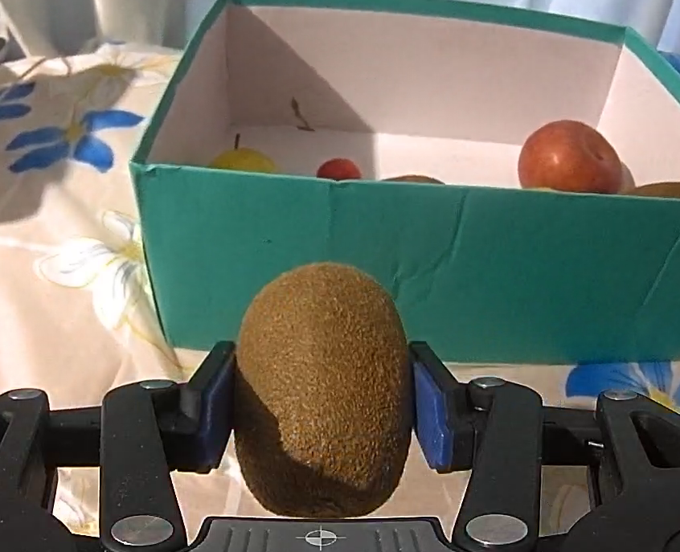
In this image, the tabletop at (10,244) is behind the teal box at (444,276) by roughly 0.079 m.
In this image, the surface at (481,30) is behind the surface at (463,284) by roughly 0.121 m.
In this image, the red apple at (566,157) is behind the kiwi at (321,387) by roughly 0.223 m.
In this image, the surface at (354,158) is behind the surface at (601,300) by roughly 0.147 m.
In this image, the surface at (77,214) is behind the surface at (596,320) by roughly 0.078 m.
